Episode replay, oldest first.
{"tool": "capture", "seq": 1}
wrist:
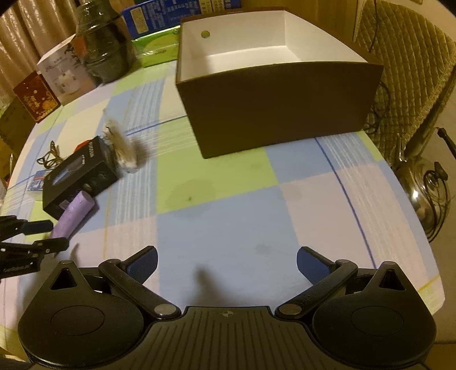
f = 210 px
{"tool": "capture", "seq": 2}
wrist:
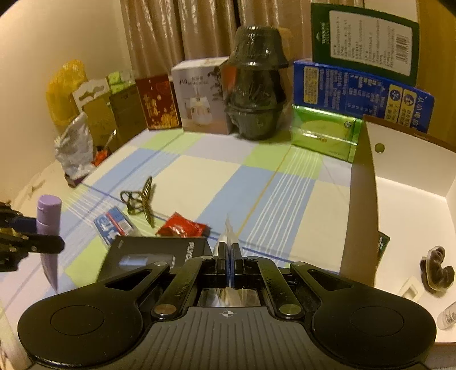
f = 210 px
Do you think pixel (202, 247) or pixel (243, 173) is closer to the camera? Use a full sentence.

Comparing how far pixel (202, 247) and pixel (243, 173) are from the camera, the nearer is pixel (202, 247).

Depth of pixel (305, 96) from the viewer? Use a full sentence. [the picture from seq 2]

Looking through the camera, pixel (305, 96) is about 36.6 cm away.

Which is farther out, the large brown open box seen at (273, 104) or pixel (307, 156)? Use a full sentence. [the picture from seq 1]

Measured from the camera, the farther of the large brown open box seen at (273, 104) and pixel (307, 156) is pixel (307, 156).

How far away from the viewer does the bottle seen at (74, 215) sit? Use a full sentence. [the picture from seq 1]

The range from the camera to the bottle seen at (74, 215) is 24.0 cm.

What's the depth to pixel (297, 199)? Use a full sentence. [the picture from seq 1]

The z-distance from the camera to pixel (297, 199) is 23.1 cm.

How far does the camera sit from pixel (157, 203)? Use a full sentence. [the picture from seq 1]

Measured from the camera, pixel (157, 203) is 25.6 cm away.

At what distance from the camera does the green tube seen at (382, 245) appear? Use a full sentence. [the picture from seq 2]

The camera is separated from the green tube seen at (382, 245) by 23.1 cm.

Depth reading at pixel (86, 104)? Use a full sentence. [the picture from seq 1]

Relative to the camera, pixel (86, 104) sits at a depth of 44.1 cm.

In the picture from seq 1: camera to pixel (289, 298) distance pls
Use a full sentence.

Looking through the camera, pixel (289, 298) is about 18.0 cm away.

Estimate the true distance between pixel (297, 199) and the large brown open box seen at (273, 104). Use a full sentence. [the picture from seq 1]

As the crow flies, pixel (297, 199) to the large brown open box seen at (273, 104) is 10.8 cm.

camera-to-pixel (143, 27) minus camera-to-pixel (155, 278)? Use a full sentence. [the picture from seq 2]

Pixel (143, 27) is more remote from the camera than pixel (155, 278) by 121.5 cm.

